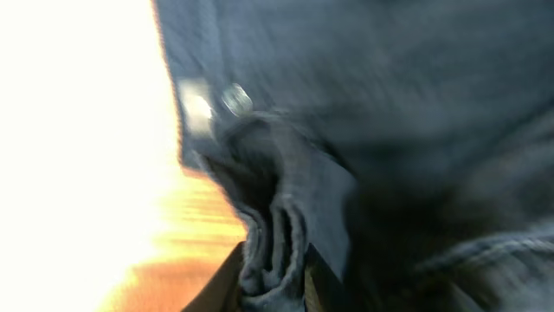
Gripper needs to go left or right to reach the black garment at pixel (383,164)? -> Right
How far must you still advance to be level with the black garment at pixel (383,164)? Round it. -> 15 centimeters
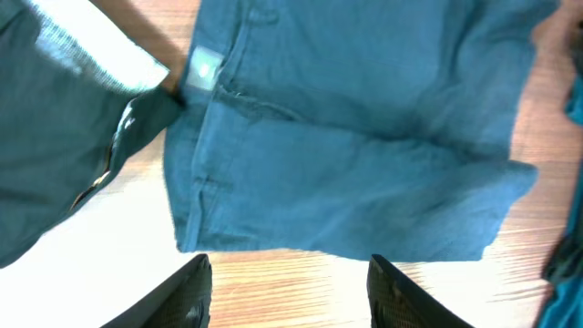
Gripper needs to go left or right to reach the black garment at pixel (76,126)? -> Left
How far must you still advance to be level with the black garment at pixel (76,126)? Round it. -> 15 centimeters
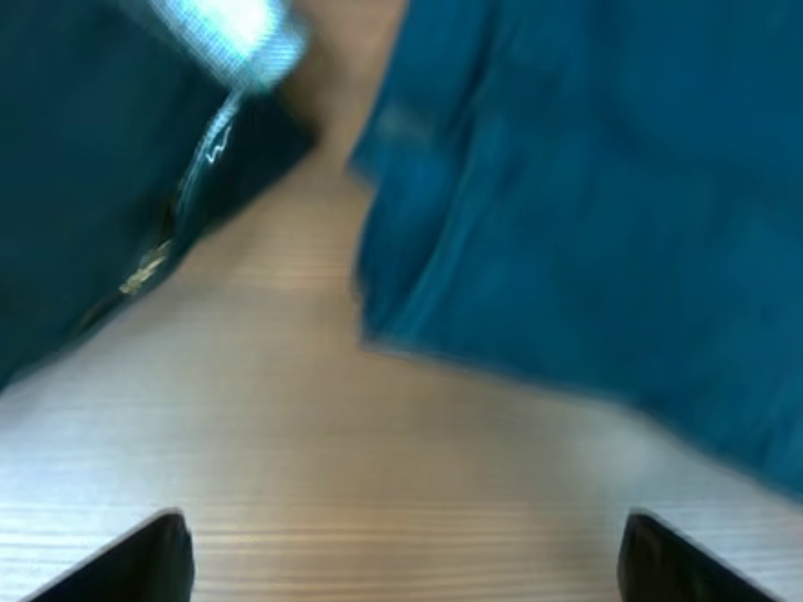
Gripper needs to go left or right to reach the black garment at pixel (17,112)? -> Left
How far must you still advance to be level with the black garment at pixel (17,112)? Round it. -> 14 centimeters
